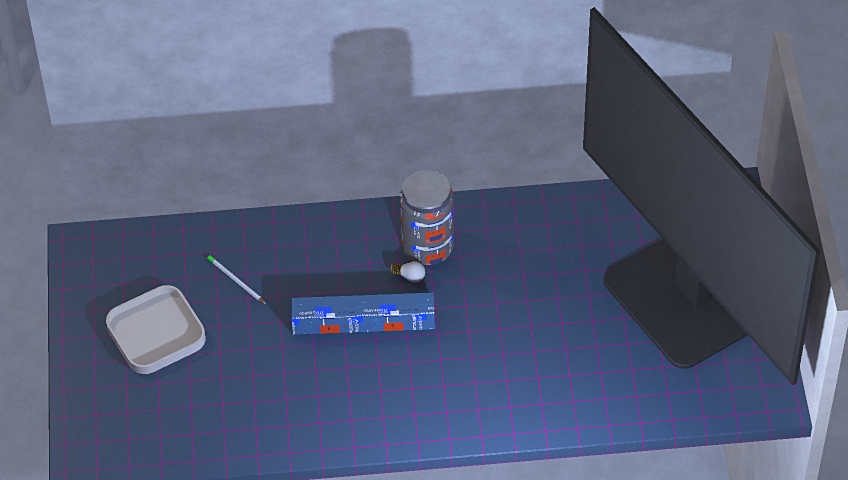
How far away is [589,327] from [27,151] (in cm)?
167.3

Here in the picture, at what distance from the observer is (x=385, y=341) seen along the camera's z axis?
408.2cm

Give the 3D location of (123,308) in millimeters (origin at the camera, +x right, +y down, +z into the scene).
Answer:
(-469, 107, 4113)

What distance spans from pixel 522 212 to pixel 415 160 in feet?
1.723

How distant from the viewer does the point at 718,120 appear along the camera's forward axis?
4.700 metres

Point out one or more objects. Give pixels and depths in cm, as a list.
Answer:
- bulb (409, 271): 412.5 cm
- tray (155, 329): 409.9 cm

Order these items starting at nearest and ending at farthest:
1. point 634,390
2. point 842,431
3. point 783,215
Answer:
point 783,215 < point 634,390 < point 842,431

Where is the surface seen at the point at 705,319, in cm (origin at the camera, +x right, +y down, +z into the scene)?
(43.7, 12.3, 408.6)

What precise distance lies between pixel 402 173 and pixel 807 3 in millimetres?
1232

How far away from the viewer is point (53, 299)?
4.140 meters

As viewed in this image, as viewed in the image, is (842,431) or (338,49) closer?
(338,49)

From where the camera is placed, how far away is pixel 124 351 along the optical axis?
405.5 centimetres

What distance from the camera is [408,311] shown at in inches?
159.89

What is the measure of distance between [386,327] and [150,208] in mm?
822

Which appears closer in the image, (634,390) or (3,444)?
(634,390)

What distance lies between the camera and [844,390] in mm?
4972

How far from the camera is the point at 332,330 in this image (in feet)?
13.409

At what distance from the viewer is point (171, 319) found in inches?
161.80
